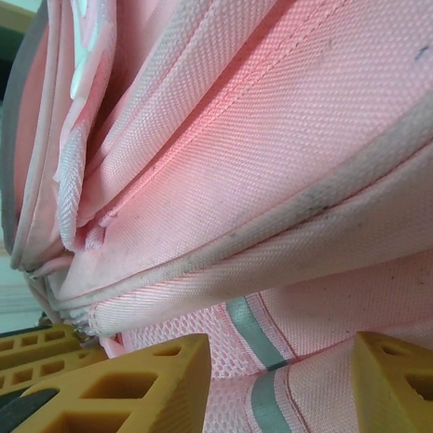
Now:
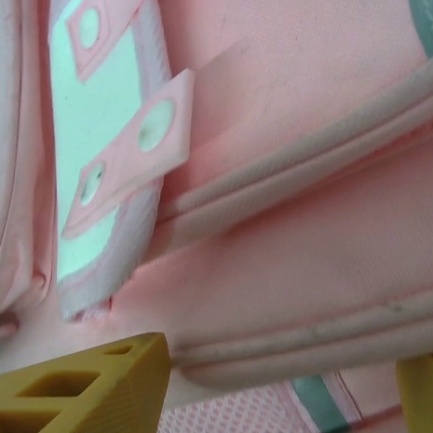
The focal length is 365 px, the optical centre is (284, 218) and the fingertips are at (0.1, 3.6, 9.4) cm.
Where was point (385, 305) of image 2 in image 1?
[229, 234]
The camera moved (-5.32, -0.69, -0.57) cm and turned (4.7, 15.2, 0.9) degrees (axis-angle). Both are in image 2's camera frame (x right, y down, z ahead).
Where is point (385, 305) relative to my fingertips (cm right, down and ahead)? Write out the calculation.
Same point in image 1: (229, 234)
Lens distortion: small
Corrected for the turn = (229, 234) rotated by (-4.7, -15.2, -0.9) degrees = (123, 269)
Parallax in x = 123 - 385 = -262 px
Pixels from centre = 123 - 284 = -161 px
Depth = (focal length * move right - pixels from centre * move ahead) / parallax = (365 * (-5.32) - (-161) * (-0.57)) / (-262) = (-1941.8 - 91.77) / (-262) = -2033.57 / (-262) = 7.8 cm
Right of the camera = (x - centre x) * depth / focal length = (385 - 284) * 7.8 / 365 = 2.2 cm
Down from the camera = (y - centre y) * depth / focal length = (305 - 218) * 7.8 / 365 = 1.9 cm
Offset = (right, down, depth) - fingertips = (2.2, 1.9, 7.8) - (0.1, 3.6, 9.4) = (2.1, -1.7, -1.6) cm
Between the fingers? no
